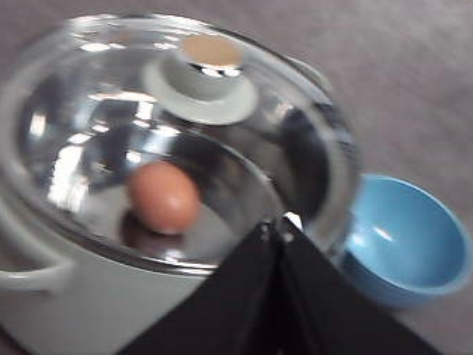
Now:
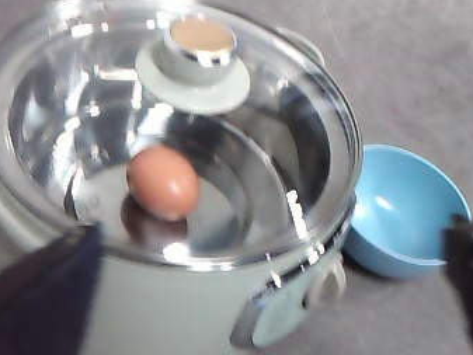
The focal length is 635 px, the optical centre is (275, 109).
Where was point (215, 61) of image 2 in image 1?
[222, 72]
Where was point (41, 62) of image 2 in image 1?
[52, 74]
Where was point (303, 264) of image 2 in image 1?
hidden
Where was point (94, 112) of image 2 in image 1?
[99, 130]
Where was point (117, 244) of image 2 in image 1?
[111, 243]
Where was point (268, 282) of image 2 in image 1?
hidden
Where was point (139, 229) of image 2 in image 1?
[136, 243]
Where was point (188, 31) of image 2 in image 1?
[198, 44]
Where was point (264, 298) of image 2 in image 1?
hidden
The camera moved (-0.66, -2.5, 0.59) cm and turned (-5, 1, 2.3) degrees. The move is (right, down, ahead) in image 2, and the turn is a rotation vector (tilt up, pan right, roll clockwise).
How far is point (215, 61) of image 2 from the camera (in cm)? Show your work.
In image 1: (222, 72)
Lens distortion: small
With the camera's turn undone = (222, 72) rotated by (5, -1, -2.3) degrees = (208, 18)
Parallax in y = 18 - 61 = -43 px
Pixels from centre = 18 - 109 = -91 px
Depth = (focal length * move down - pixels from centre * move ahead) / parallax = (635 * (-2.5) - (-91) * 0.59) / (-43) = (-1587.5 - (-53.69)) / (-43) = -1533.81 / (-43) = 35.7 cm
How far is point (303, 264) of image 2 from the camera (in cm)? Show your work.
In image 1: hidden, so can't triangulate
Depth ~ 35.7 cm
